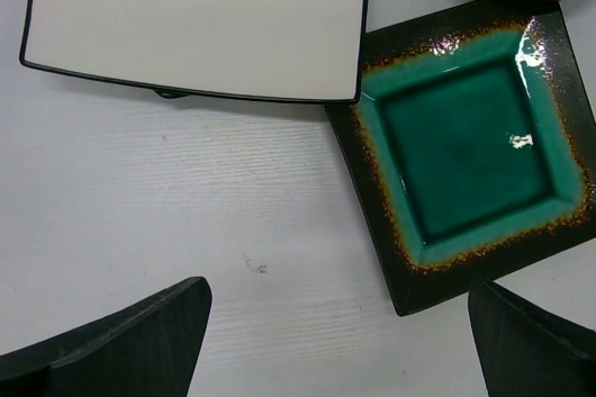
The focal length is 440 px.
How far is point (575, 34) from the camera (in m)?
0.365
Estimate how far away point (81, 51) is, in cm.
27.3
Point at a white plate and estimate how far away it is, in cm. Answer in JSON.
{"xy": [191, 21], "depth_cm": 28.5}
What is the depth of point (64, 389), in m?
0.075
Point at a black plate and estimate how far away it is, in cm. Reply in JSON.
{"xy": [471, 152], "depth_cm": 34.6}
